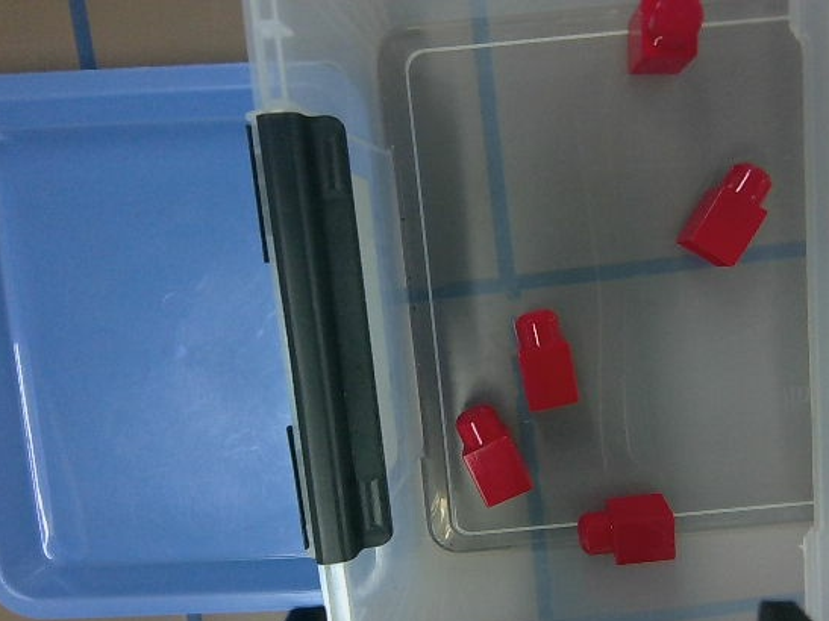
At its longest, the red block seen at (728,218) measures roughly 0.059 m.
The picture puts the red block seen at (728,218) at a depth of 0.400 m.
The red block seen at (728,218) is approximately 0.037 m in width.
